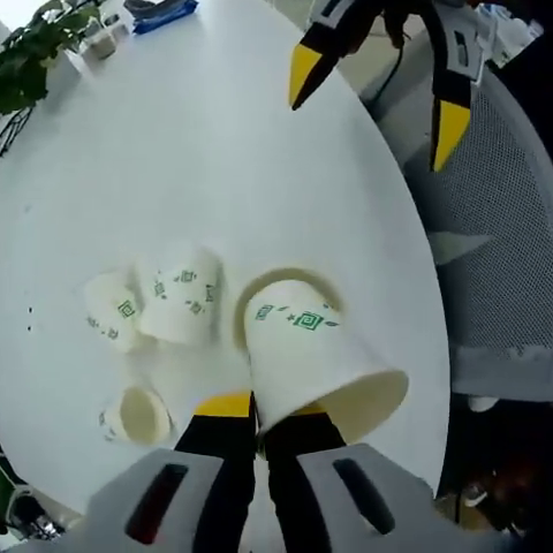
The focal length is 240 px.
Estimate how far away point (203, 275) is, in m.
0.21
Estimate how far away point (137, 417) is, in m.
0.20
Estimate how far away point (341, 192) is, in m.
0.25
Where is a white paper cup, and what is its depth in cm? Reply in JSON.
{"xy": [181, 293], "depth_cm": 19.3}
